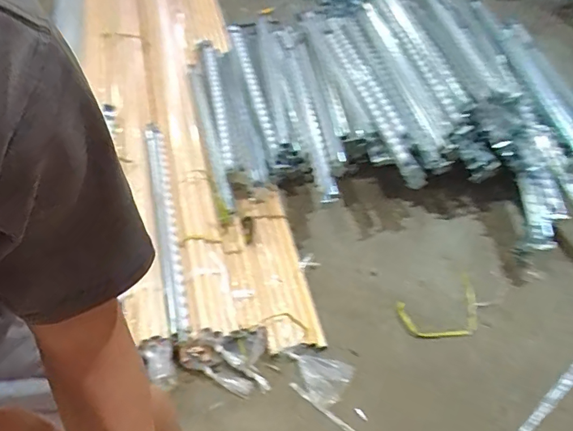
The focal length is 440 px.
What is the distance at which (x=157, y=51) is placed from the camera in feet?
7.569

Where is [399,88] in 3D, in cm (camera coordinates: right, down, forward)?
(46.4, -52.2, 182.2)

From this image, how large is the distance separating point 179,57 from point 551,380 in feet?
6.630

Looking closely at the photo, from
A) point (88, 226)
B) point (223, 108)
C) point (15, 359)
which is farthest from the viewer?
point (223, 108)

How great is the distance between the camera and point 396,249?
1.596 meters

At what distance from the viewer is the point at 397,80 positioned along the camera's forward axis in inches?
71.90

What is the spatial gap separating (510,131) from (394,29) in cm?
83.1

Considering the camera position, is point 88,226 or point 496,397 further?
point 496,397

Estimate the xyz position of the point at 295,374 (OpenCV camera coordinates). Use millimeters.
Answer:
(25, 452, 1262)

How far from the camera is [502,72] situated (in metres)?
1.784

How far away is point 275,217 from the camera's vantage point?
1.576 meters

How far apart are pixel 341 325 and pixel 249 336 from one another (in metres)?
0.327

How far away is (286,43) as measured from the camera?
2.275 metres

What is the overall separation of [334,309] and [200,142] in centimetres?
81.9

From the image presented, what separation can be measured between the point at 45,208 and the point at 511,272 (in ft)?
5.011

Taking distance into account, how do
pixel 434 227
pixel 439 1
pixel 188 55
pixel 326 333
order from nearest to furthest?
pixel 326 333 → pixel 434 227 → pixel 188 55 → pixel 439 1

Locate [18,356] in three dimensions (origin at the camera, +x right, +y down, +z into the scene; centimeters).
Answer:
(-31.0, 16.4, 51.5)

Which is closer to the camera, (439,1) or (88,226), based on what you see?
(88,226)

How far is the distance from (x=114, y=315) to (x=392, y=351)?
1.112 metres

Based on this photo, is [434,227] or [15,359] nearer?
[15,359]

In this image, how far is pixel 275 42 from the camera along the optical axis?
2209mm

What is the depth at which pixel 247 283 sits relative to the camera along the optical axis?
4.618ft

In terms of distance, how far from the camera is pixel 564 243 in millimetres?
1467
